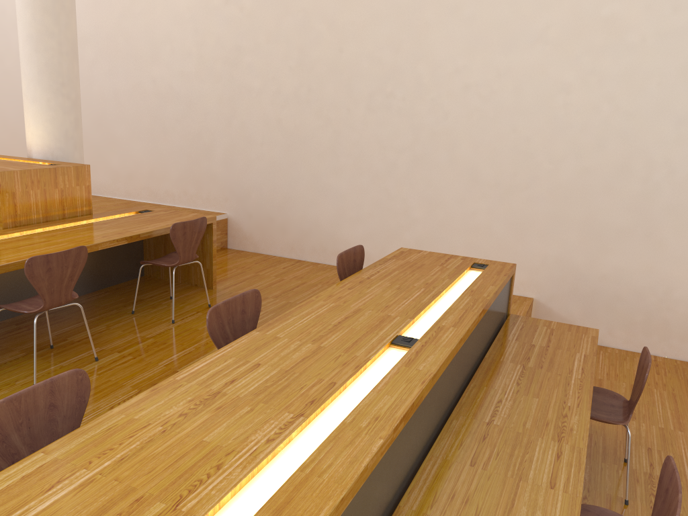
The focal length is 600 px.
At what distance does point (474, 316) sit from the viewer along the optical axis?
2696 mm

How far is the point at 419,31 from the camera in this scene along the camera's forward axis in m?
5.07

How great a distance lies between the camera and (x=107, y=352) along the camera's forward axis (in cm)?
358

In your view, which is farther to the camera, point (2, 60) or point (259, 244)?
point (2, 60)

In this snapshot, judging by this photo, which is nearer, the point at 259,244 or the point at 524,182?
the point at 524,182

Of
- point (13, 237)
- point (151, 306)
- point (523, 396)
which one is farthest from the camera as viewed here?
point (151, 306)

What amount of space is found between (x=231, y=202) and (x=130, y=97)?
5.45ft

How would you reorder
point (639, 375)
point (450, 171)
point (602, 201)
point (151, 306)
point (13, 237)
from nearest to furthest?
point (639, 375)
point (13, 237)
point (151, 306)
point (602, 201)
point (450, 171)

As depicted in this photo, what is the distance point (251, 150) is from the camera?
599cm

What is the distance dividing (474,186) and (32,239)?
3.42 m

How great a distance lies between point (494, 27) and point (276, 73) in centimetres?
206

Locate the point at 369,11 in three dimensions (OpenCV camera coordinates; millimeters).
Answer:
(220, -2154, 5213)

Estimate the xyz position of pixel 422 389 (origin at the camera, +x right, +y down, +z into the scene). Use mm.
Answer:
(259, 431, 1954)

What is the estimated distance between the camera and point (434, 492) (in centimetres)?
193

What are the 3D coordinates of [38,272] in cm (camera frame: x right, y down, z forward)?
(-154, 7, 301)

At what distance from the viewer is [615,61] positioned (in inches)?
178

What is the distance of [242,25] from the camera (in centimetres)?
575

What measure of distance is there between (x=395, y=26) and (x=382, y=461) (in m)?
4.32

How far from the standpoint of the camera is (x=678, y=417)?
3794 mm

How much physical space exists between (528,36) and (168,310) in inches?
138

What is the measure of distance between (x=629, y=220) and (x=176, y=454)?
13.8 feet

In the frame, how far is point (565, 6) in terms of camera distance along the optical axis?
15.0 feet

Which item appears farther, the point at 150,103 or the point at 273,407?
the point at 150,103
